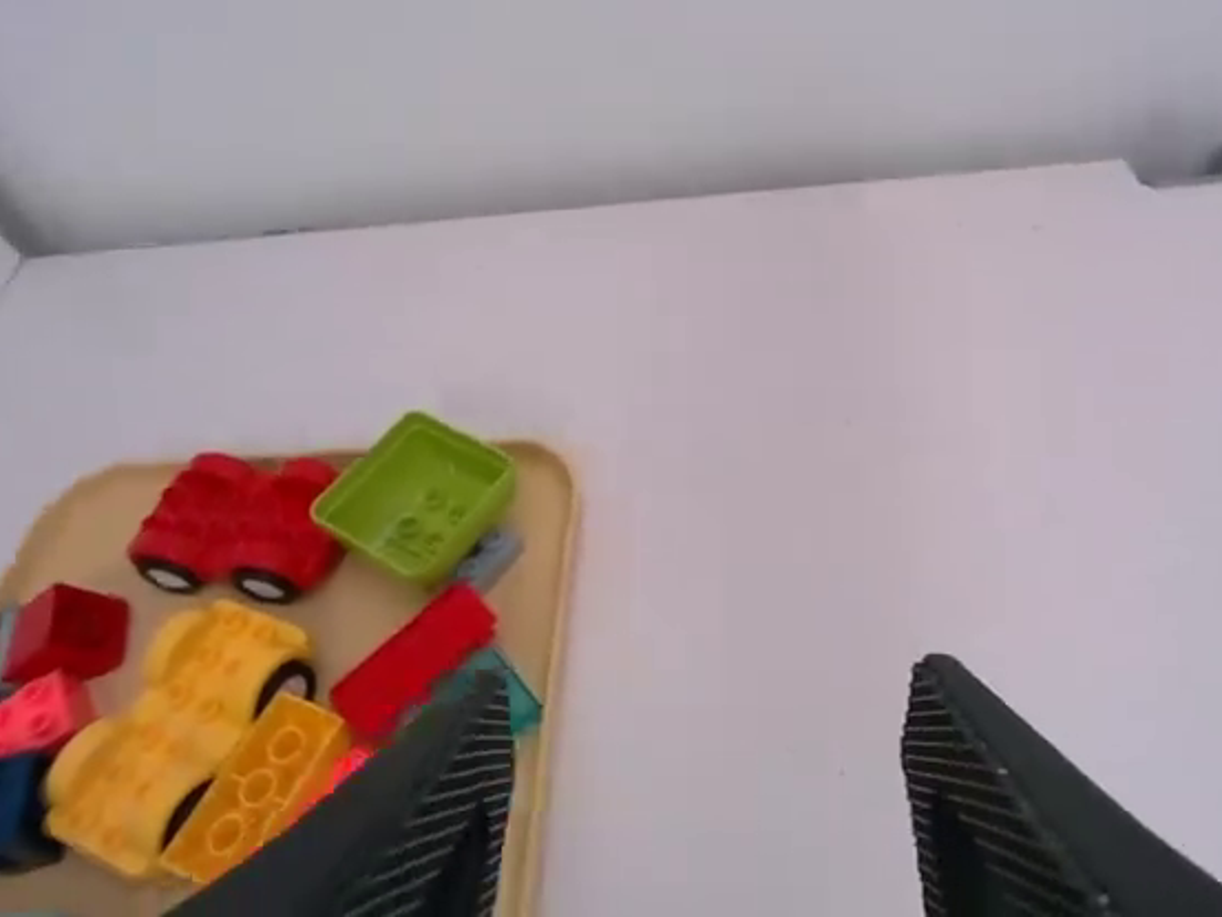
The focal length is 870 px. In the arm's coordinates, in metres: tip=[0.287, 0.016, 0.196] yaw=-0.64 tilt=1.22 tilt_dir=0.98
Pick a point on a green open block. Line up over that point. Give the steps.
Green open block: pixel (418, 493)
Going straight down, the gripper lands: below the picture
Offset right in the picture: about -0.151 m
Offset up in the picture: about 0.187 m
Picture right, in the arm's axes = (cos(yaw), sin(yaw)) = (cos(-0.64), sin(-0.64)) = (0.802, -0.597)
Picture up, in the arm's axes = (-sin(yaw), cos(yaw)) = (0.597, 0.802)
Move = offset right * picture right + offset up * picture up = -0.151 * (0.802, -0.597) + 0.187 * (0.597, 0.802) = (-0.009, 0.240) m
Goal = tip + move = (0.287, 0.016) + (-0.009, 0.240) = (0.278, 0.256) m
Distance to move = sqrt((-0.009)^2 + 0.240^2) = 0.240 m
Lined up before the move (within 0.02 m)? 0.240 >= 0.02, so no
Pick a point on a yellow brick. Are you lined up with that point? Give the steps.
Yellow brick: pixel (264, 787)
Going straight down, the gripper lands: below the picture
Offset right in the picture: about -0.187 m
Offset up in the picture: about 0.070 m
Picture right, in the arm's axes = (cos(yaw), sin(yaw)) = (cos(-0.64), sin(-0.64)) = (0.802, -0.597)
Picture up, in the arm's axes = (-sin(yaw), cos(yaw)) = (0.597, 0.802)
Move = offset right * picture right + offset up * picture up = -0.187 * (0.802, -0.597) + 0.070 * (0.597, 0.802) = (-0.108, 0.168) m
Goal = tip + move = (0.287, 0.016) + (-0.108, 0.168) = (0.179, 0.184) m
Distance to move = sqrt((-0.108)^2 + 0.168^2) = 0.200 m
Lined up (within 0.02 m)? 0.200 >= 0.02, so no
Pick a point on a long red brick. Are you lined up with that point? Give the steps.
Long red brick: pixel (416, 663)
Going straight down, the gripper lands: below the picture
Offset right in the picture: about -0.135 m
Offset up in the picture: about 0.110 m
Picture right, in the arm's axes = (cos(yaw), sin(yaw)) = (cos(-0.64), sin(-0.64)) = (0.802, -0.597)
Picture up, in the arm's axes = (-sin(yaw), cos(yaw)) = (0.597, 0.802)
Move = offset right * picture right + offset up * picture up = -0.135 * (0.802, -0.597) + 0.110 * (0.597, 0.802) = (-0.043, 0.169) m
Goal = tip + move = (0.287, 0.016) + (-0.043, 0.169) = (0.244, 0.185) m
Distance to move = sqrt((-0.043)^2 + 0.169^2) = 0.174 m
Lined up (within 0.02 m)? 0.174 >= 0.02, so no
